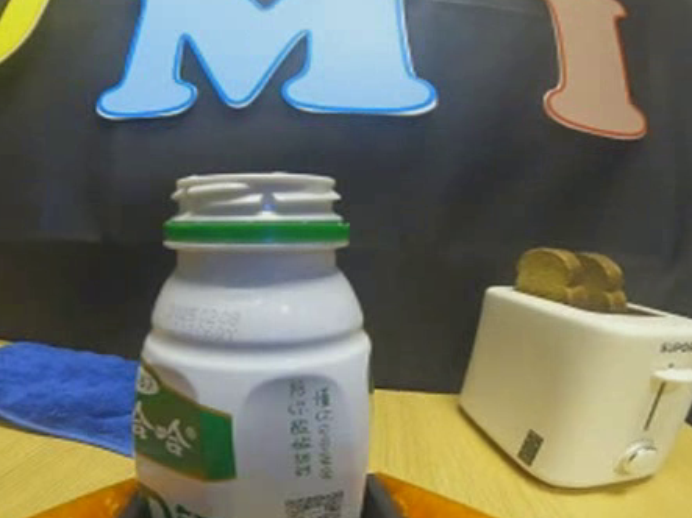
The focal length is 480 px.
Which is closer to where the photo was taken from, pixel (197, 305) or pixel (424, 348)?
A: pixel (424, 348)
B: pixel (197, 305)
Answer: B
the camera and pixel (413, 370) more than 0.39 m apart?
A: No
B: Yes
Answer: B
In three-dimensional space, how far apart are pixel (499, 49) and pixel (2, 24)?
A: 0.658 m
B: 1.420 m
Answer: A
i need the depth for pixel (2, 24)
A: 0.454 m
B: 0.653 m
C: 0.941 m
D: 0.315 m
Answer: A
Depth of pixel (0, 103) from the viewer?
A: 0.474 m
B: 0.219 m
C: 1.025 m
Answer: A
